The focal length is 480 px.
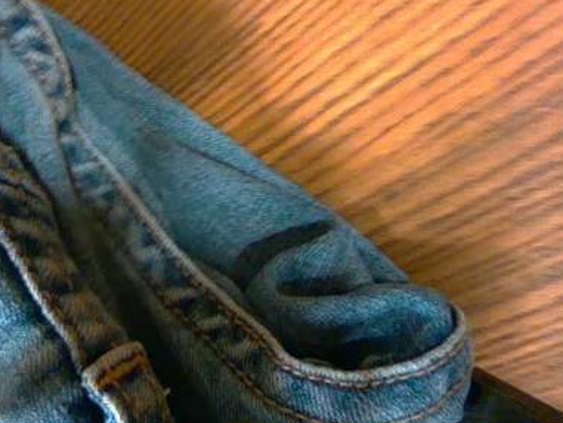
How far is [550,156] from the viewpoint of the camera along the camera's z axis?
0.09 m

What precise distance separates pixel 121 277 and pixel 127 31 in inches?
2.43

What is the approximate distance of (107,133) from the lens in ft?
0.33

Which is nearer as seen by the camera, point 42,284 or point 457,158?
point 42,284

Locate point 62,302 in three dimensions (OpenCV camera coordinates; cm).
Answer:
(-3.7, 1.5, 7.7)

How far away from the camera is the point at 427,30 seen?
96 mm

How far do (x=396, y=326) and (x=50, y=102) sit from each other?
8.2cm

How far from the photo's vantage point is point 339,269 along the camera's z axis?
0.10 m

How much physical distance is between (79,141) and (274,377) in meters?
0.06

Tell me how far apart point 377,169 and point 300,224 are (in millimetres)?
20

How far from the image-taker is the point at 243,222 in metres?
0.10

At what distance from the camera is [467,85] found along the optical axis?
9.5 centimetres

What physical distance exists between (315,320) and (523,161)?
0.05m

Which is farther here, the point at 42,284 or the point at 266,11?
the point at 266,11

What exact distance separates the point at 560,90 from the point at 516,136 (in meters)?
0.01

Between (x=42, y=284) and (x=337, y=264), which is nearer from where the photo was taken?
(x=42, y=284)

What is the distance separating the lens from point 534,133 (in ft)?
0.31

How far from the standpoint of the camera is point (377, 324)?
9.1 centimetres

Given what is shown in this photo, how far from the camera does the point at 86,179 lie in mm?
94

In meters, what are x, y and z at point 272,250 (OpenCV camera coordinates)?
(-0.002, 0.008, 0.099)

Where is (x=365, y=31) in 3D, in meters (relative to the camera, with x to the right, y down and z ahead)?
(0.017, -0.036, 0.099)
